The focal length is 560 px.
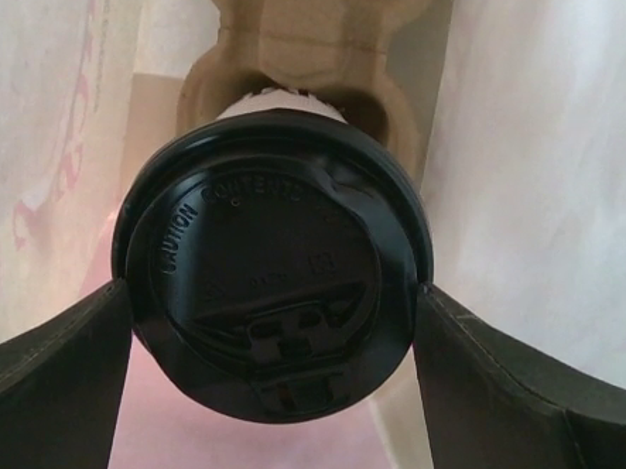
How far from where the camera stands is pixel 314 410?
0.14m

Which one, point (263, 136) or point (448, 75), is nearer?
point (263, 136)

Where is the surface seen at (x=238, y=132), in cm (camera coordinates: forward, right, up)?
(12.0, -1.6, 2.2)

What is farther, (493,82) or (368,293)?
(493,82)

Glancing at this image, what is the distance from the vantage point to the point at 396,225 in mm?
124

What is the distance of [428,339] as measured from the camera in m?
0.10

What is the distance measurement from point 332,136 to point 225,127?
24 mm

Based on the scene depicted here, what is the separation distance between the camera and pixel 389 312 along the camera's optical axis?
5.17 inches

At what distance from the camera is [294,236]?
126 millimetres

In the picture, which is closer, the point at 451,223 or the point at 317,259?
the point at 317,259

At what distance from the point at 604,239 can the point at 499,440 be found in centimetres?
19.8

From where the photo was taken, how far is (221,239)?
127mm

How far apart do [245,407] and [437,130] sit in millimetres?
157

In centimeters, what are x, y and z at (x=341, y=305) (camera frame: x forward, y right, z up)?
(13.0, 0.6, -1.7)

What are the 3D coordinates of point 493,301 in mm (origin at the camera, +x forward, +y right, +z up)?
(265, 85, -32)

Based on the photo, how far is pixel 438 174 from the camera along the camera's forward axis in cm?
25.4

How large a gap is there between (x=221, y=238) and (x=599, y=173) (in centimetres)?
17.6

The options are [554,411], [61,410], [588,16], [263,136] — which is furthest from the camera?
[588,16]

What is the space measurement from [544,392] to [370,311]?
0.202 feet

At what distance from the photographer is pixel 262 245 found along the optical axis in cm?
12.7

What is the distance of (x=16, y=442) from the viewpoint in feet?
0.24

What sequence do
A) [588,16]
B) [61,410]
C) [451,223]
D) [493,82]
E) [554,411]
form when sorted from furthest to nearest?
[451,223] → [493,82] → [588,16] → [61,410] → [554,411]
